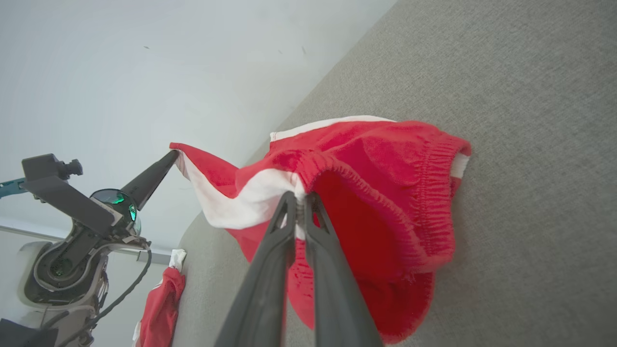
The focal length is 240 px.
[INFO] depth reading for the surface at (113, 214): 0.228 meters.
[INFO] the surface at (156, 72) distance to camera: 0.477 meters.
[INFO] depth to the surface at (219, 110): 0.557 meters.
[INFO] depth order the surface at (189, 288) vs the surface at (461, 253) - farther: The surface at (189, 288).
